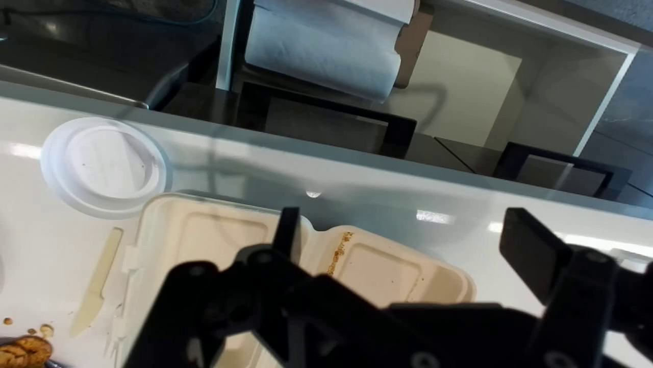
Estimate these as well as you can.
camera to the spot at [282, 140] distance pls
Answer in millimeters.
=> About 348 millimetres.
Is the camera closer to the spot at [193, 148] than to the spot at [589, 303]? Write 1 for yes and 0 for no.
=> 0
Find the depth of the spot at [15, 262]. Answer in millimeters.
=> Maybe 354 millimetres.
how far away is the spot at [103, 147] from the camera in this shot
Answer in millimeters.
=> The depth is 311 millimetres.
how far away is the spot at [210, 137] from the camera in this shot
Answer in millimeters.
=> About 324 millimetres from the camera.
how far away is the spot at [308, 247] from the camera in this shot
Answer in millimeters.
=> About 357 millimetres.
